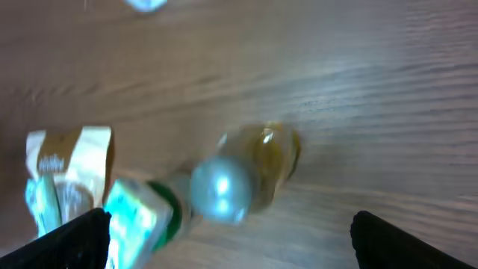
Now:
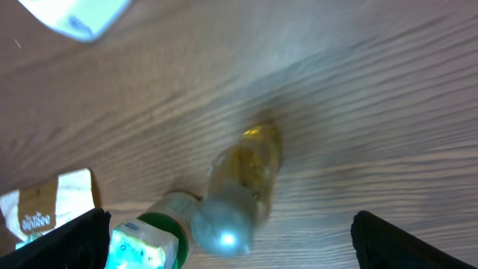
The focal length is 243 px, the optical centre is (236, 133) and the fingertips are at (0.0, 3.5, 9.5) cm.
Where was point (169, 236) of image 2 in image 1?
[165, 204]
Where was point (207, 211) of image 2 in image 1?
[209, 167]
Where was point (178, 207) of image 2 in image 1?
[182, 184]
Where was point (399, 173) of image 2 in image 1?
[418, 213]
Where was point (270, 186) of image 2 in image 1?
[277, 175]
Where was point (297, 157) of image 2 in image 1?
[312, 168]
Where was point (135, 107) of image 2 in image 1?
[169, 81]
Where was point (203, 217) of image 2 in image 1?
[204, 170]
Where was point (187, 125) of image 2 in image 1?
[213, 109]
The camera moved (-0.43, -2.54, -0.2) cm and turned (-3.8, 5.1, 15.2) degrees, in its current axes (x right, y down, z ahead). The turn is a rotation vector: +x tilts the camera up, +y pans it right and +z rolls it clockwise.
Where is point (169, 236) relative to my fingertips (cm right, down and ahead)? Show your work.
Match in image 1: (165, 204)
Lens distortion: small
Corrected for the turn = (165, 204) rotated by (3.8, -5.1, -15.2) degrees = (162, 208)
Parallax in y = 208 - 236 = -28 px
Pixels from centre = 208 - 133 = 75 px
Depth = (focal length × move down - pixels from centre × move ahead) / parallax = (243 × (-2.54) - 75 × (-0.2)) / (-28) = (-617.22 - (-15)) / (-28) = -602.22 / (-28) = 21.5 cm
Right of the camera = (x - centre x) × depth / focal length = (169 - 236) × 21.5 / 243 = -5.9 cm
Down from the camera = (y - centre y) × depth / focal length = (236 - 133) × 21.5 / 243 = 9.1 cm
From the fingertips = (right, down, depth) - fingertips = (-5.9, 9.1, 21.5) - (0.0, 3.5, 9.5) = (-5.9, 5.6, 12.0) cm
Between the fingers? no
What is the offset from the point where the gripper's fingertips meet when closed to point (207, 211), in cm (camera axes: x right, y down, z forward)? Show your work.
Match in image 1: (209, 167)
Lens distortion: small
Corrected for the turn = (209, 167) rotated by (3.8, -5.1, -15.2) degrees = (195, 160)
Parallax in y = 160 - 211 = -51 px
Pixels from centre = 160 - 133 = 27 px
Depth = (focal length × move down - pixels from centre × move ahead) / parallax = (243 × (-2.54) - 27 × (-0.2)) / (-51) = (-617.22 - (-5.4)) / (-51) = -611.82 / (-51) = 12.0 cm
Right of the camera = (x - centre x) × depth / focal length = (207 - 236) × 12.0 / 243 = -1.4 cm
Down from the camera = (y - centre y) × depth / focal length = (211 - 133) × 12.0 / 243 = 3.9 cm
From the fingertips = (right, down, depth) - fingertips = (-1.4, 3.9, 12.0) - (0.0, 3.5, 9.5) = (-1.4, 0.4, 2.5) cm
Between the fingers? no
